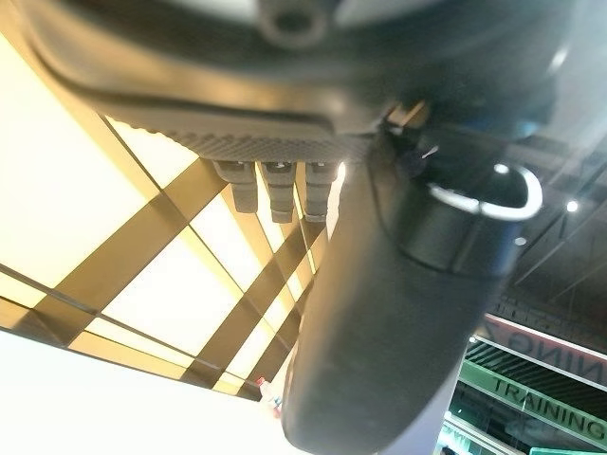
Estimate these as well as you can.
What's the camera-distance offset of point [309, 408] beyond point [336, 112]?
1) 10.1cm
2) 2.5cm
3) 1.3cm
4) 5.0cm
4
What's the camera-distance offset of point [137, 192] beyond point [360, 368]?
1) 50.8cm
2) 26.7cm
1
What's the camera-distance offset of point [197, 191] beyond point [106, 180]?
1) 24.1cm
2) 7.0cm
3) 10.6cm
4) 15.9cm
4
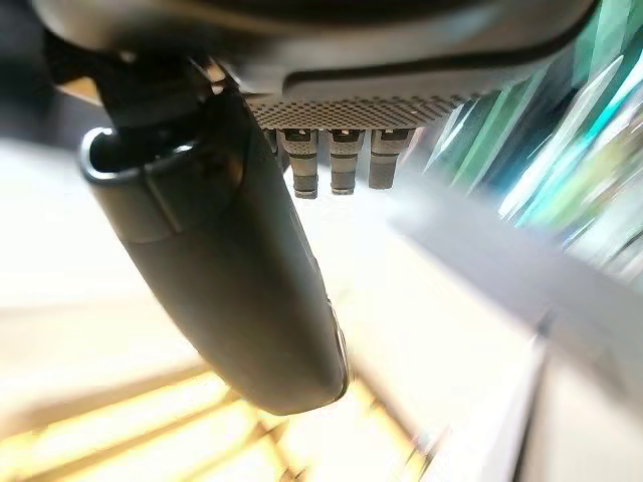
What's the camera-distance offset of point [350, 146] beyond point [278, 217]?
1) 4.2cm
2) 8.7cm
2
